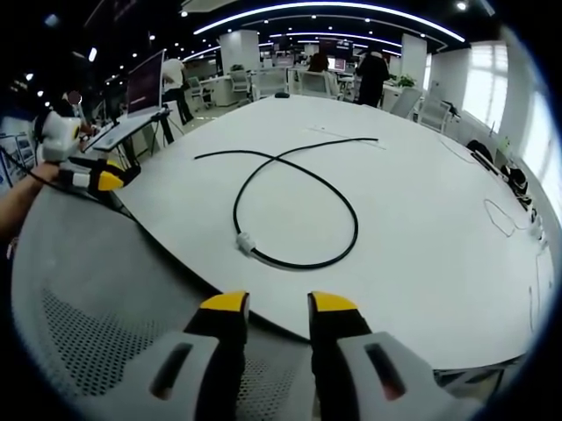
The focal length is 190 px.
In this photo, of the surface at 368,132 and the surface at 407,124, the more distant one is the surface at 407,124.
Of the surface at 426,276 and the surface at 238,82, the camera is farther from the surface at 238,82.
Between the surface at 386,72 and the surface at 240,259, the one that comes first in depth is the surface at 240,259.
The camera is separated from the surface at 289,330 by 192 mm.
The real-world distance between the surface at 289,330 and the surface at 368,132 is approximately 672 mm.
